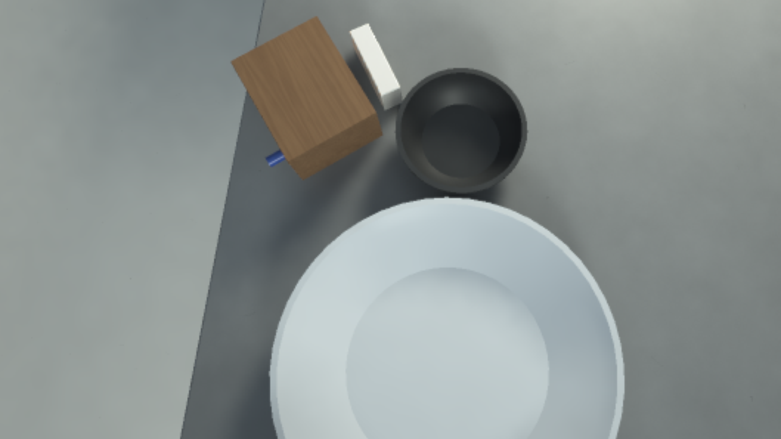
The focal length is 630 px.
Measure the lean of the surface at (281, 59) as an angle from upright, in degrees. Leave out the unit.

90

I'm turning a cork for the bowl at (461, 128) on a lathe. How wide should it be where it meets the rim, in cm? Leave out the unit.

9.1

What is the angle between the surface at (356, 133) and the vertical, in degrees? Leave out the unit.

0

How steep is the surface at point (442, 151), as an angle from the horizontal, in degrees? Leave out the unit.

0

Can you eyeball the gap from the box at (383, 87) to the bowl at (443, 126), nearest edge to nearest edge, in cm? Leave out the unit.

0.8

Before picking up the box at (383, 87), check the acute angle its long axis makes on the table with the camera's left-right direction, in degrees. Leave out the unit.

65

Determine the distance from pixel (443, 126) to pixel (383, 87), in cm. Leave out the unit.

5.7

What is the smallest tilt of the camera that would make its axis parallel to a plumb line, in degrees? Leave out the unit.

13

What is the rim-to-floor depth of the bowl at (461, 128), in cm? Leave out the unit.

2.6

